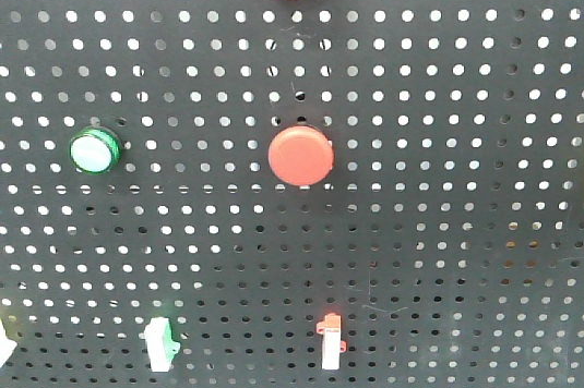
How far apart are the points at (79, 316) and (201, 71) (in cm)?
21.9
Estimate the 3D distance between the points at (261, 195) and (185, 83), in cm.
8.6
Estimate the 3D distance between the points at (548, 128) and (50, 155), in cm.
31.6
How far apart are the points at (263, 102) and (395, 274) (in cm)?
15.5
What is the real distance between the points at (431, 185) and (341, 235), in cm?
7.2
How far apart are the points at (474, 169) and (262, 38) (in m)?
0.156
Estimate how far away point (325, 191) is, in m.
0.357
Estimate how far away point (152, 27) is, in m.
0.308
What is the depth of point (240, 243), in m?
0.371
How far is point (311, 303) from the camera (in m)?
0.395
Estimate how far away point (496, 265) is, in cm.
38.4
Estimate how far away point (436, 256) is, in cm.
37.9
